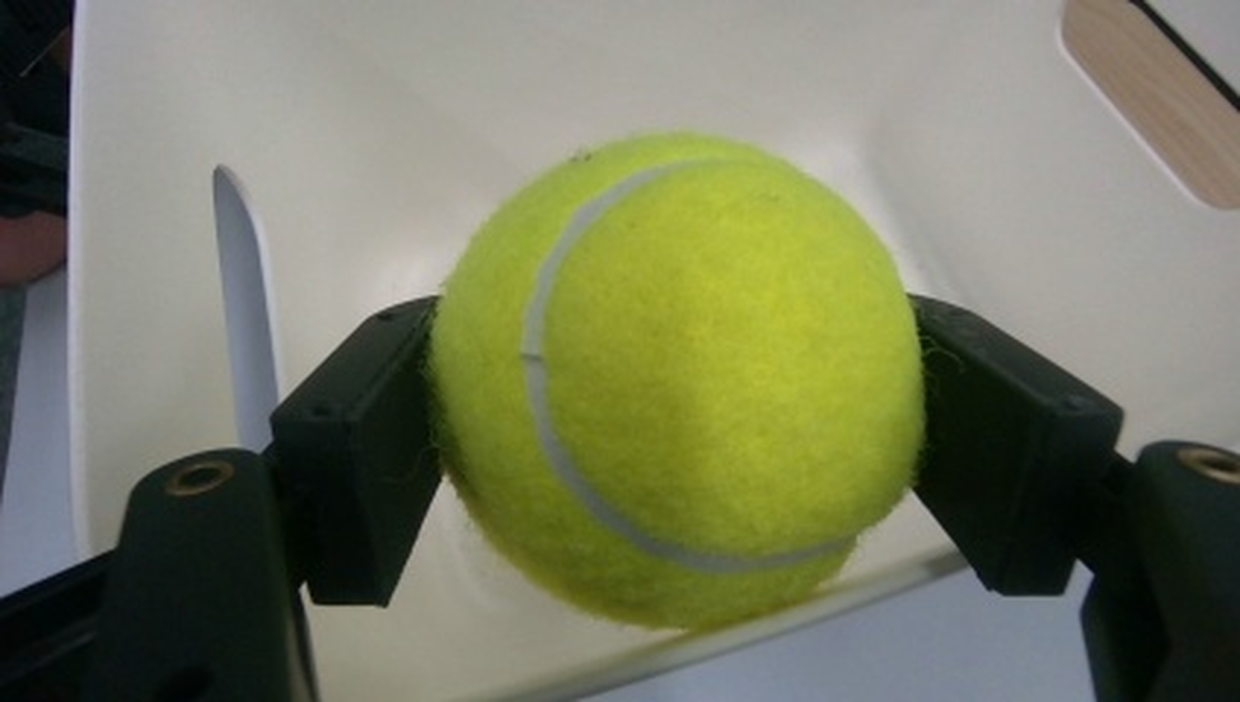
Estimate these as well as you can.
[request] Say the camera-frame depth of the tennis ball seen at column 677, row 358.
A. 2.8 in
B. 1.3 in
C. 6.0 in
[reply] A
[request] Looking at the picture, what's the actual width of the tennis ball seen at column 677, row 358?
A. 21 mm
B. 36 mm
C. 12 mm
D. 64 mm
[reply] D
